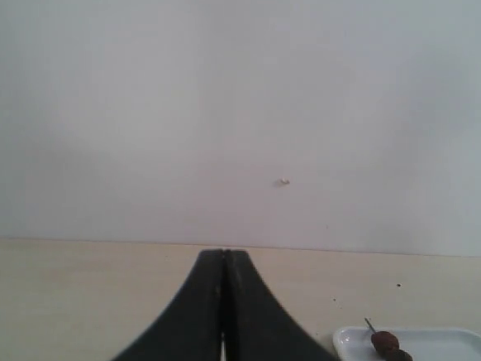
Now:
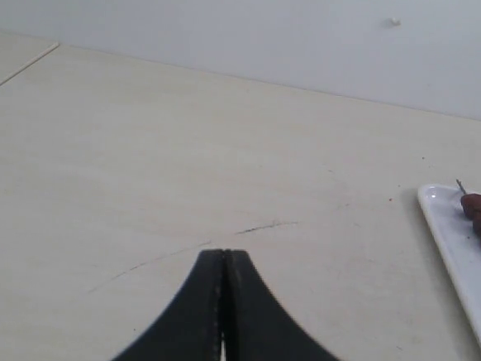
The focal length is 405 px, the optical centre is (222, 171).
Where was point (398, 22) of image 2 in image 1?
[287, 181]
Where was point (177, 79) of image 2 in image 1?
[98, 254]
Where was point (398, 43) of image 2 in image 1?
[292, 198]
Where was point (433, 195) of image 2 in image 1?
[347, 339]
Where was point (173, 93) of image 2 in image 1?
[93, 271]
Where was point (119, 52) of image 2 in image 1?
[39, 236]
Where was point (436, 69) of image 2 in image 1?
[329, 215]
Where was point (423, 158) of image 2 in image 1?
[334, 300]
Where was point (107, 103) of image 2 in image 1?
[23, 294]
